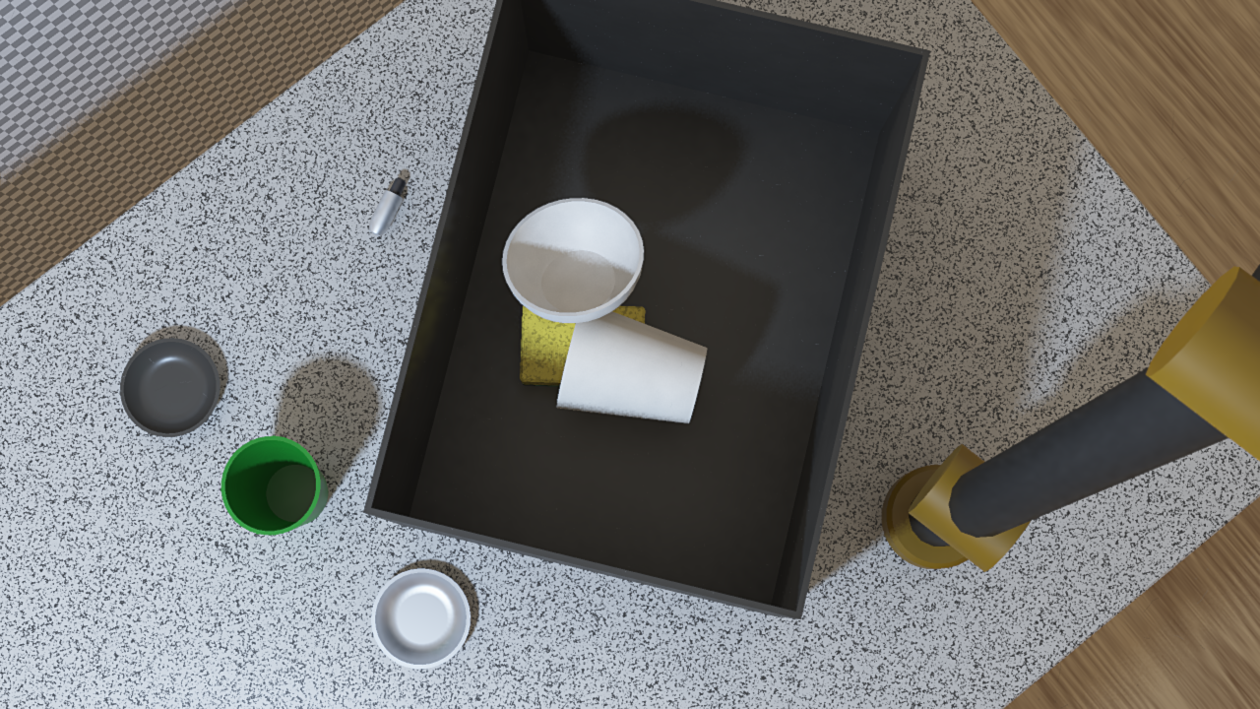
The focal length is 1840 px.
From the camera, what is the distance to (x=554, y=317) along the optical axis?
1.325m

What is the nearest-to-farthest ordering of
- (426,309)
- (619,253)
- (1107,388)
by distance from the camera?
(426,309)
(619,253)
(1107,388)

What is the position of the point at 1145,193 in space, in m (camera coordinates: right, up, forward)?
(0.674, 0.211, 2.411)

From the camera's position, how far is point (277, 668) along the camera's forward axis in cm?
143.2

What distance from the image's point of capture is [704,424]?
145.5cm

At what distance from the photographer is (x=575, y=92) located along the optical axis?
4.888 feet

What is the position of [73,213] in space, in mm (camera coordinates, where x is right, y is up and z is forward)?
(-619, 157, 2050)

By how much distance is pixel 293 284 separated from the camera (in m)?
1.471

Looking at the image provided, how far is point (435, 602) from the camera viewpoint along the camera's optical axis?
143.5 centimetres

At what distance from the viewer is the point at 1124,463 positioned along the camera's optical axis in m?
0.932

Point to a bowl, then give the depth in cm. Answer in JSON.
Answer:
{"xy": [573, 260], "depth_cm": 138.5}

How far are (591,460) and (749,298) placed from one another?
18.0 cm

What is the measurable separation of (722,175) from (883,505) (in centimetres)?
29.3

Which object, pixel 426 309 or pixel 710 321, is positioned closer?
pixel 426 309

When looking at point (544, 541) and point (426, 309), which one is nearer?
point (426, 309)

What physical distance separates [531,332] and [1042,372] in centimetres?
40.8

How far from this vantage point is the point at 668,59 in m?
1.426

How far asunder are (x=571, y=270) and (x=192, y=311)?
318 mm
